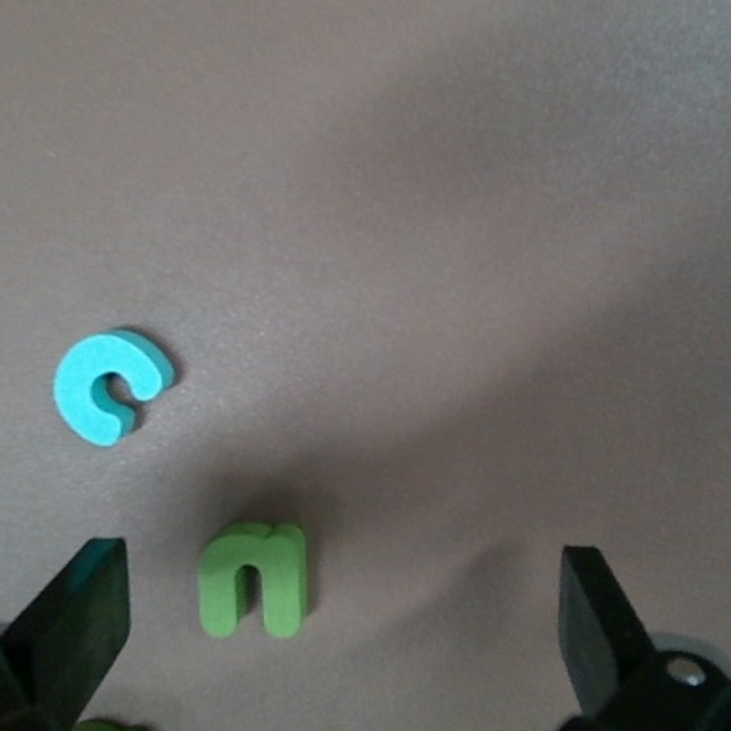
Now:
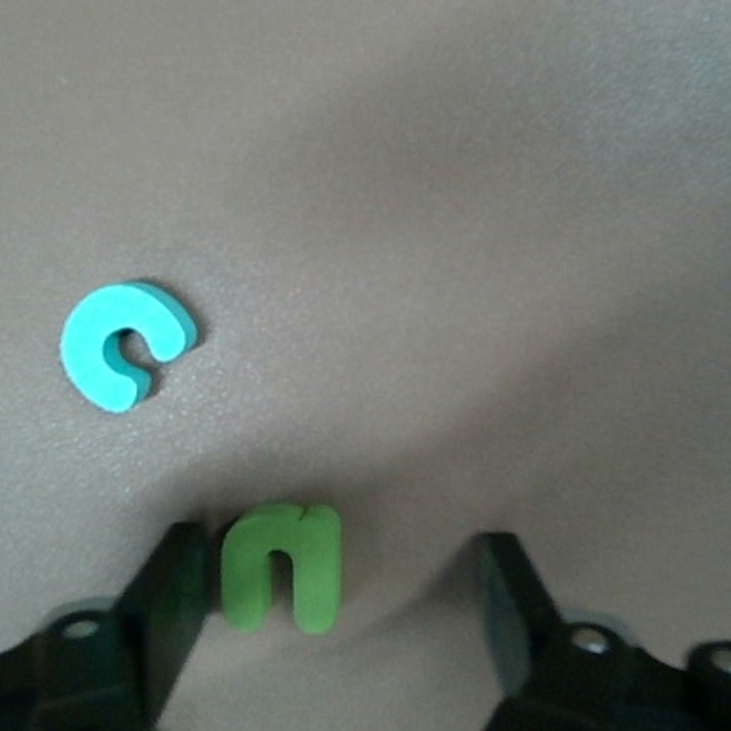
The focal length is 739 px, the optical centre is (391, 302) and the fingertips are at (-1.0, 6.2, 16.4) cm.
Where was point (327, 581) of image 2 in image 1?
[293, 591]
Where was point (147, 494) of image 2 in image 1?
[134, 516]
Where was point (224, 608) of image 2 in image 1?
[201, 619]
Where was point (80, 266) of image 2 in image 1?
[70, 316]
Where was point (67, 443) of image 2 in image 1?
[63, 472]
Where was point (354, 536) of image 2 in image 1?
[323, 547]
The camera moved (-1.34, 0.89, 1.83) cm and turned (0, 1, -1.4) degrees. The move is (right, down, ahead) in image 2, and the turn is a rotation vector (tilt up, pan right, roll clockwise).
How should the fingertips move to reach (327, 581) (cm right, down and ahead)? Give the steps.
In image 1: (293, 591)
Lens distortion: small
Without the rotation = (293, 591) rotated by (0, -1, 1.4) degrees = (273, 589)
Disparity in x = 273 - 327 = -54 px
Pixels from centre = 273 - 391 = -118 px
Depth = (focal length × move right - pixels from centre × move ahead) / disparity = (739 × (-1.34) - (-118) × 1.83) / (-54) = (-990.26 - (-215.94)) / (-54) = -774.32 / (-54) = 14.3 cm
Right of the camera = (x - centre x) × depth / focal length = (327 - 391) × 14.3 / 739 = -1.2 cm
Down from the camera = (y - centre y) × depth / focal length = (581 - 302) × 14.3 / 739 = 5.4 cm
Offset = (right, down, depth) - fingertips = (-1.2, 5.4, 14.3) - (-1.0, 6.2, 16.4) = (-0.2, -0.8, -2.1) cm
Would the fingertips close on that exact spot? yes
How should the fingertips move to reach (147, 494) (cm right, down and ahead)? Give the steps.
In image 1: (134, 516)
Lens distortion: small
Without the rotation = (134, 516) rotated by (0, -1, 1.4) degrees = (114, 511)
Disparity in x = 114 - 147 = -33 px
Pixels from centre = 114 - 391 = -277 px
Depth = (focal length × move right - pixels from centre × move ahead) / disparity = (739 × (-1.34) - (-277) × 1.83) / (-33) = (-990.26 - (-506.91)) / (-33) = -483.35 / (-33) = 14.6 cm
Right of the camera = (x - centre x) × depth / focal length = (147 - 391) × 14.6 / 739 = -4.8 cm
Down from the camera = (y - centre y) × depth / focal length = (494 - 302) × 14.6 / 739 = 3.8 cm
Offset = (right, down, depth) - fingertips = (-4.8, 3.8, 14.6) - (-1.0, 6.2, 16.4) = (-3.8, -2.4, -1.8) cm
Would the fingertips close on that exact spot? no
